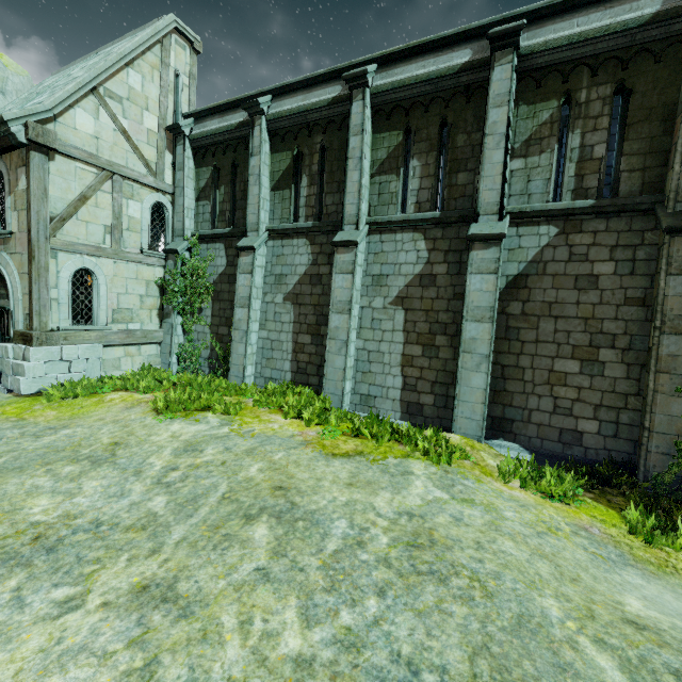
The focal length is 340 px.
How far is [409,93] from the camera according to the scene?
9.25 meters

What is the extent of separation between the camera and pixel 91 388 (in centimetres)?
997

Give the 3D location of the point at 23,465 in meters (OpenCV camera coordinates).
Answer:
(-5.65, 2.21, 6.08)

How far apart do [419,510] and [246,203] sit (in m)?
11.3

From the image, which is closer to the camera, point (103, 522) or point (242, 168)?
point (103, 522)

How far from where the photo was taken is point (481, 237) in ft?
26.3

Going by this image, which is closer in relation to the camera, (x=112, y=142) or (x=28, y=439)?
(x=28, y=439)

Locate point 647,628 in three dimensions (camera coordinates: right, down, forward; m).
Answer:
(2.90, 2.72, 3.23)

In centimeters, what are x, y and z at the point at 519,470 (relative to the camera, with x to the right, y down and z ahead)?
(344, 250, 658)

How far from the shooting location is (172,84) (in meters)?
13.0

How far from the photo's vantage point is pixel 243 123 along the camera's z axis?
11.7m

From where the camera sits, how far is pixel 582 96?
25.1ft

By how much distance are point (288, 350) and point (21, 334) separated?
7.65 meters

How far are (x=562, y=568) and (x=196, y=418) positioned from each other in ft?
24.1

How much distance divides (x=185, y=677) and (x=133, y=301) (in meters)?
12.5

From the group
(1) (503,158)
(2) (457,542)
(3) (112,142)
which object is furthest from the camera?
(3) (112,142)

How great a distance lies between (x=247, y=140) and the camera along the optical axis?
11.9m

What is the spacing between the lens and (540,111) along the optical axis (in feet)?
26.2

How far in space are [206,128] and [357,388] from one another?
11.2 meters

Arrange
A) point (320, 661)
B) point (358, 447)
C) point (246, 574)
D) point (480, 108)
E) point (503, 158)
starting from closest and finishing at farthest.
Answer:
point (320, 661)
point (246, 574)
point (358, 447)
point (503, 158)
point (480, 108)

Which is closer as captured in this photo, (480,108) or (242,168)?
(480,108)

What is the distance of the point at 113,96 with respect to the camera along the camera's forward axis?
1122 cm

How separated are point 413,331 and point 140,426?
7.13 metres
